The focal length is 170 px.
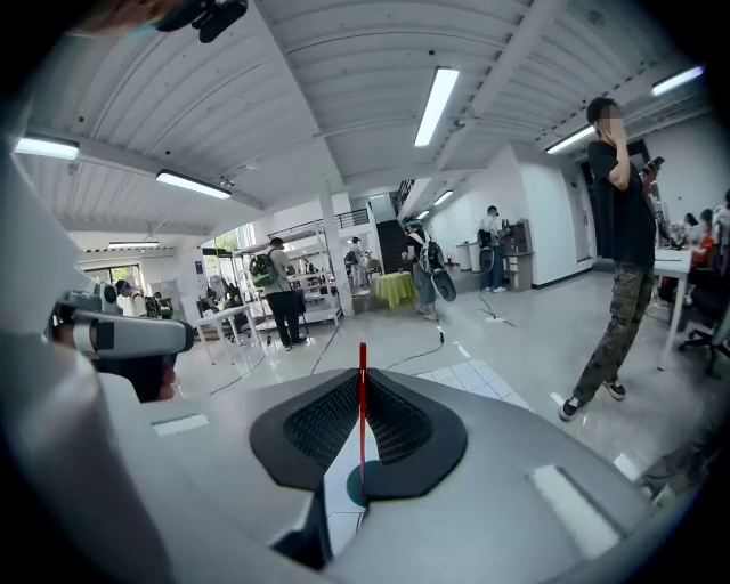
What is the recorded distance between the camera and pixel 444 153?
2512mm

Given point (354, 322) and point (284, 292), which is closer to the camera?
point (284, 292)

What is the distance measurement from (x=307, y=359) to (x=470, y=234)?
486.0cm

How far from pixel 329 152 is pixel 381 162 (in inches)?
49.13

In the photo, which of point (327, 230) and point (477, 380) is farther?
point (327, 230)

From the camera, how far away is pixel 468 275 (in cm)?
361.5

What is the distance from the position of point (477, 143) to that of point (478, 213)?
1.809 m

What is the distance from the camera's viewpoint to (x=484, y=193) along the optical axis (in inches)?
127.18

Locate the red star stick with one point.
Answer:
(362, 395)

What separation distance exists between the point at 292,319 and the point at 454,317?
96.91 inches

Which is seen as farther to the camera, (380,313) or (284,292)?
(380,313)

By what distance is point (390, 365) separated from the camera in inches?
64.11

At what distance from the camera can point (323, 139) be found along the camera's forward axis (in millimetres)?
1727

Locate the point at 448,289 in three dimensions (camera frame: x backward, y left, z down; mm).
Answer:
(-2238, -1137, 19)

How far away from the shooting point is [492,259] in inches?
111.06

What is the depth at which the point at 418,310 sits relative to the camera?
2888mm

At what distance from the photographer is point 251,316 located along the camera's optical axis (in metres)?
2.893

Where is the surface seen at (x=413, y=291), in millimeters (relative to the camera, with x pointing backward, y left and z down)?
(-2827, -793, 61)
